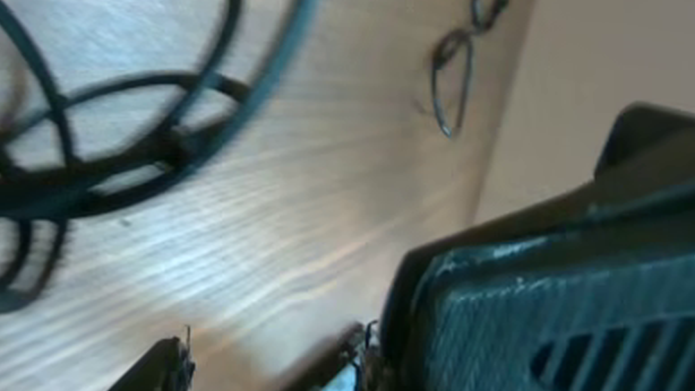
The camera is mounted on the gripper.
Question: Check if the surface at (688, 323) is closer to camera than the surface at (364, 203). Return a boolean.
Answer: True

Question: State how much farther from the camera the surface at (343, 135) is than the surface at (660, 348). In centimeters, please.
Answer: 36.2

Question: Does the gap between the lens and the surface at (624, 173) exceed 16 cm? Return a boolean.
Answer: False

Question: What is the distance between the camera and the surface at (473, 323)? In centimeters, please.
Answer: 7.2

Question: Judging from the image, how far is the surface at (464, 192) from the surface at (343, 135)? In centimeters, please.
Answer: 42.4

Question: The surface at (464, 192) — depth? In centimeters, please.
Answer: 83.1

